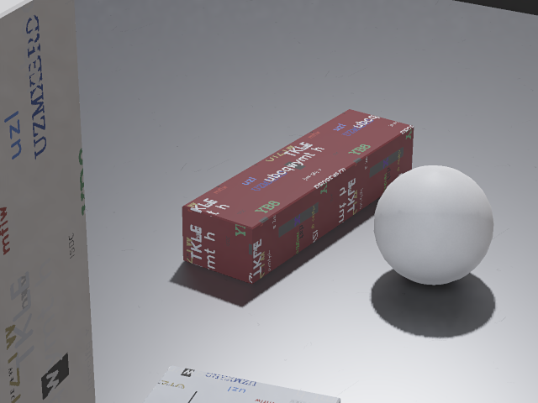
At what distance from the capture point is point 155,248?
0.890m

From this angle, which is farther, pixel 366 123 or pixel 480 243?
pixel 366 123

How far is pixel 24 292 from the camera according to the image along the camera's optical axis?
0.455 m

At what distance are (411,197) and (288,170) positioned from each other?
107 millimetres

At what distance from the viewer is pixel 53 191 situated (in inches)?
18.15

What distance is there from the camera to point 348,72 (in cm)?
115.0

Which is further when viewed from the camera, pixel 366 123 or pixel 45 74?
pixel 366 123

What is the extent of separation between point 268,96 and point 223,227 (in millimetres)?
274

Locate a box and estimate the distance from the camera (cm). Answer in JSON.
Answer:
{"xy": [295, 195], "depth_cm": 87.2}

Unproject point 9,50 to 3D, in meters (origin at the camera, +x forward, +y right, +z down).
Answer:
(0.423, -0.073, -0.042)

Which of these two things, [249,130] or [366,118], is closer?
[366,118]

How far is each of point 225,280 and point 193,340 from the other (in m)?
0.068

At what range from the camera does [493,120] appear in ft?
3.500

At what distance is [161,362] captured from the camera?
30.56 inches

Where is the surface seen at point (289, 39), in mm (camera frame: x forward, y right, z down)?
(1216, 17, -131)

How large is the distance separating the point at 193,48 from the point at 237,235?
0.383m

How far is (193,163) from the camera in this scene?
3.275 ft

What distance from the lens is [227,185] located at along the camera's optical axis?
34.80 inches
